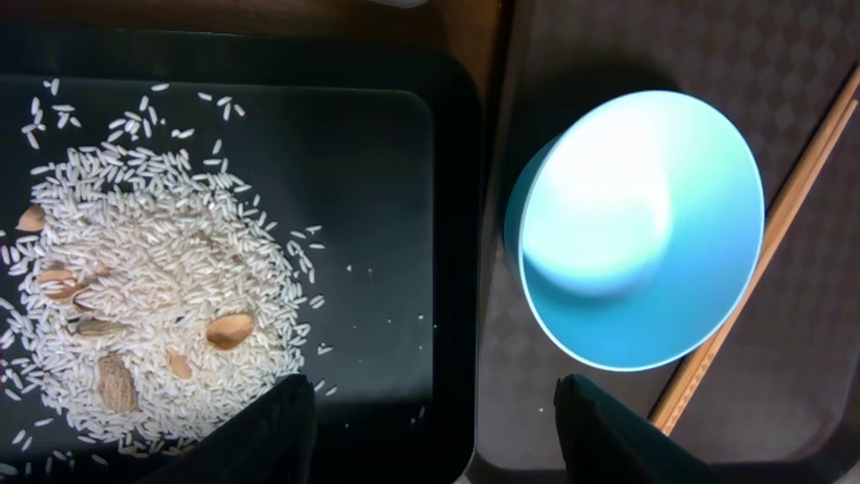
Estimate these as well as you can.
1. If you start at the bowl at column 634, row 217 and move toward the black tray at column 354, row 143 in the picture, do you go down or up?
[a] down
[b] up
[b]
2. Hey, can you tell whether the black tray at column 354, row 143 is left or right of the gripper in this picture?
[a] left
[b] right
[a]
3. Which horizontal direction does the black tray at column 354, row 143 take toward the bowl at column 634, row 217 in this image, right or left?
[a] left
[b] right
[b]
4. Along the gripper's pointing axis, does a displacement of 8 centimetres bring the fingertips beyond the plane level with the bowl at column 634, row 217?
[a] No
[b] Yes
[a]
